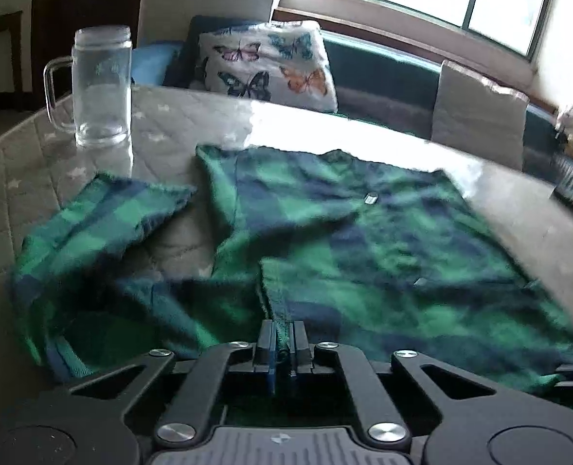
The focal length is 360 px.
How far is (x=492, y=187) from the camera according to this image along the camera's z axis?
1.814 feet

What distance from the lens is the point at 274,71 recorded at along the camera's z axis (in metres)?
1.511

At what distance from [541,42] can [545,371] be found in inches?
121.86

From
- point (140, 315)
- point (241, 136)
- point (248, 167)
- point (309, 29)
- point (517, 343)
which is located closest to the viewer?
point (140, 315)

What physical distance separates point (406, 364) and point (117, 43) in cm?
42.6

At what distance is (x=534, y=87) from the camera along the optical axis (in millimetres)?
2225

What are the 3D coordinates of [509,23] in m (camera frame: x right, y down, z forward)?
(1.781, -1.678, 2.123)

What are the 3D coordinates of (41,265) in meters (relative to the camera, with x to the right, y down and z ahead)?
(-0.168, 0.022, 0.207)

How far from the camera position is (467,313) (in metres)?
0.276

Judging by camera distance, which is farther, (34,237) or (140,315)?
(34,237)

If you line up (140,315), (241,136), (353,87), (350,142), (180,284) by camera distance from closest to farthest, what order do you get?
(140,315), (180,284), (241,136), (350,142), (353,87)

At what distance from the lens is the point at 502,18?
2112mm

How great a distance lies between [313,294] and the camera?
10.23 inches

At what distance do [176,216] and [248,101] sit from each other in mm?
368

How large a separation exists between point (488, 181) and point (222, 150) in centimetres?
46.2

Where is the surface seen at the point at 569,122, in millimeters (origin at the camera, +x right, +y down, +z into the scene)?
(1816, -717, 1711)

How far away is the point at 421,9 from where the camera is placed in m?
2.211

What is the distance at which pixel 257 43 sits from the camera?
1.526 m

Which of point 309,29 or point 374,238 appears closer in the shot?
point 374,238

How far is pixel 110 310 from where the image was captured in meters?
0.195

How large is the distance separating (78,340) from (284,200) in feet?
0.777

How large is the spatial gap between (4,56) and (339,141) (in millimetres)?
2705

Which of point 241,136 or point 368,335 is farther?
point 241,136
